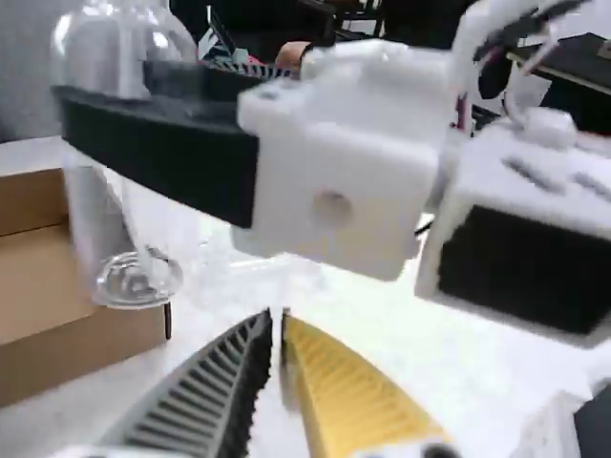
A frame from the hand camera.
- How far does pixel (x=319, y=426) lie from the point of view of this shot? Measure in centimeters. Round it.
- 9 cm.
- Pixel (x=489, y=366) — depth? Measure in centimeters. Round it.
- 31 cm.
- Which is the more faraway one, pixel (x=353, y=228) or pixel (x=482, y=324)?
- Pixel (x=482, y=324).
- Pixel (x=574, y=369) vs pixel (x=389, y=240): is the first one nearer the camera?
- No.
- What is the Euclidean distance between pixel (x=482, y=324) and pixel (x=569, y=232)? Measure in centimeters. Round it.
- 29 cm.
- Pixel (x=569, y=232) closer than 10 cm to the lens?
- Yes.
